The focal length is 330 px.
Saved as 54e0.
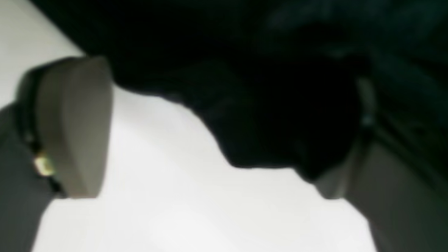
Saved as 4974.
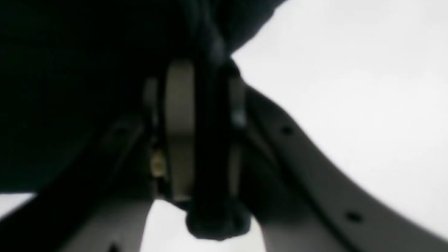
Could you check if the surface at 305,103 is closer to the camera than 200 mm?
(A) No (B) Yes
(B)
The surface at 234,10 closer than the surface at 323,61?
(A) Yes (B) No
(A)
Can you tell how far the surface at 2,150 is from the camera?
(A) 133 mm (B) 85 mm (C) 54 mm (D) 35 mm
(A)
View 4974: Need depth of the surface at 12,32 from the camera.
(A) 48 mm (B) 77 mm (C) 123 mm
(C)
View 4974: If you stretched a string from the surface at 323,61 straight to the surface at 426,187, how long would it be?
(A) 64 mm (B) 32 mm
(A)
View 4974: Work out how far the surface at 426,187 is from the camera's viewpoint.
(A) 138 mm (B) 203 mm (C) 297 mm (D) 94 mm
(A)
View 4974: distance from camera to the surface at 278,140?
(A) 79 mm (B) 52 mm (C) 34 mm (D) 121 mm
(A)
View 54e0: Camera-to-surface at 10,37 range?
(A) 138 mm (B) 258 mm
(A)
